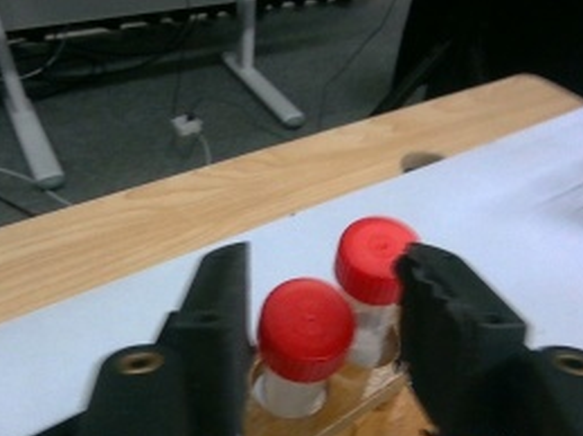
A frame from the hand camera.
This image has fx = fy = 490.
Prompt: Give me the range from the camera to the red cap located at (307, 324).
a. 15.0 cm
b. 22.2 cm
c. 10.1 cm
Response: c. 10.1 cm

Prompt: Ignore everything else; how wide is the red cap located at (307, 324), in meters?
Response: 0.019 m.

